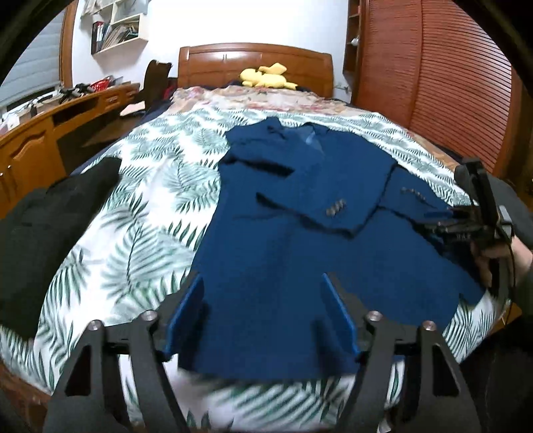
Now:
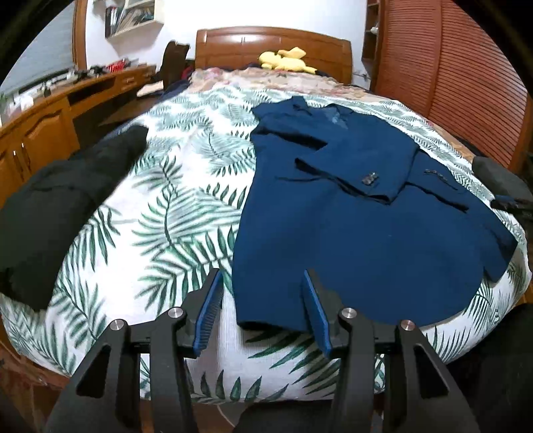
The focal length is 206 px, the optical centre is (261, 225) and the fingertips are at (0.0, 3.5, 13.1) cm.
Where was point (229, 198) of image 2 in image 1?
[188, 238]
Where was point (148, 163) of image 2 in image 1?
[119, 197]
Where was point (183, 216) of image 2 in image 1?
[144, 259]
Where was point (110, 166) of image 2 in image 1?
[82, 202]
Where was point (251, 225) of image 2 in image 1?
[204, 270]
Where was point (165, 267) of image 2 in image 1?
[125, 312]
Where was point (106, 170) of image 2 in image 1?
[78, 207]
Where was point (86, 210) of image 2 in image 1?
[62, 248]
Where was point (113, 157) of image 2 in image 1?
[85, 193]
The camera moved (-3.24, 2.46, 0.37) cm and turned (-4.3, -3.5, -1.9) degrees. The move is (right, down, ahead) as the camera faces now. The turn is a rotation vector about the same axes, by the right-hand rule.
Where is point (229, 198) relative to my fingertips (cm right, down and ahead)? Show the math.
Same point in image 1: (188, 238)
Lens distortion: too large to triangulate
Estimated depth: about 21.0 cm
Right of the camera = (x - centre x) * depth / focal length = (229 - 261) * 21.0 / 206 = -3.3 cm
Down from the camera = (y - centre y) * depth / focal length = (198 - 225) * 21.0 / 206 = -2.8 cm
Offset = (right, down, depth) - fingertips = (-3.3, -2.8, 21.0) - (0.0, 3.5, 13.1) = (-3.3, -6.3, 7.9) cm
Is that point where the fingertips would close? no
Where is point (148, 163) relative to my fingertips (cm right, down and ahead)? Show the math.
Same point in image 1: (119, 197)
Lens distortion: too large to triangulate
Estimated depth: about 27.9 cm
Right of the camera: about -18.0 cm
Down from the camera: about -9.8 cm
Offset = (right, down, depth) - fingertips = (-18.0, -9.8, 27.9) - (0.0, 3.5, 13.1) = (-18.0, -13.3, 14.8) cm
Is that point where the fingertips would close? no
